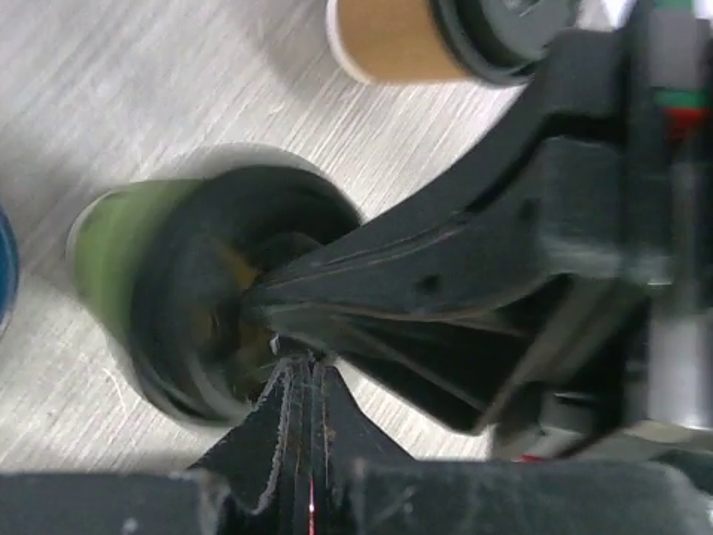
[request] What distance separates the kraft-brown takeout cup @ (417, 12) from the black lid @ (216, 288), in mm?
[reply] 157mm.
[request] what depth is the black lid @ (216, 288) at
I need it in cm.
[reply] 16.7cm.
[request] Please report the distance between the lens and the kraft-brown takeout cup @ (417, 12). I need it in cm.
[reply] 25.3cm.
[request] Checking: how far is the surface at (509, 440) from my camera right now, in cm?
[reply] 14.0cm.
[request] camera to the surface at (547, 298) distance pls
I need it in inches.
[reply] 4.0in.
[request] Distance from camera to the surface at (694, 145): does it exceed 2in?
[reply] Yes.
